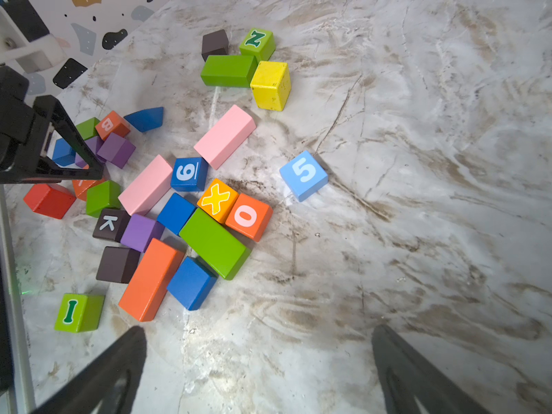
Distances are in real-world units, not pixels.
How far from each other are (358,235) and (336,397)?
10.4cm

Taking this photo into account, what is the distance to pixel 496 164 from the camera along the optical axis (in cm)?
18.5

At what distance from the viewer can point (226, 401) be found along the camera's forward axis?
16.7 cm

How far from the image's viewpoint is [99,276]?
20.2 cm

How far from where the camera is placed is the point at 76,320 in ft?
0.617

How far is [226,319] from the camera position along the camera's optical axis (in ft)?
0.605

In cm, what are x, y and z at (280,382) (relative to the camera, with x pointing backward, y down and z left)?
(-16.5, 11.5, -0.3)

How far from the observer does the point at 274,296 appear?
0.601 ft

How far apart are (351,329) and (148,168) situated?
0.744 ft

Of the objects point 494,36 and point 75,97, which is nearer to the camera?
point 494,36

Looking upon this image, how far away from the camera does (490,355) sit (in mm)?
151

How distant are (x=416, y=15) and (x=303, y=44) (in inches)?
4.44

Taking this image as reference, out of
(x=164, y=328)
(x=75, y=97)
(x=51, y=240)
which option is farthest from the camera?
(x=75, y=97)

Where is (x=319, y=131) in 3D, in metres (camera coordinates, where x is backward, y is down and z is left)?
(-0.222, -0.066, -0.040)

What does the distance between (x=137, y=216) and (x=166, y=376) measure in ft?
0.428

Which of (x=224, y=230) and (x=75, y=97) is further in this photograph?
(x=75, y=97)

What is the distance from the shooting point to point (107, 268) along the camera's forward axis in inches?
7.97

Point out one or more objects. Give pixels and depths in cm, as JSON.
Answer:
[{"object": "table", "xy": [434, 179], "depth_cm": 18.9}]
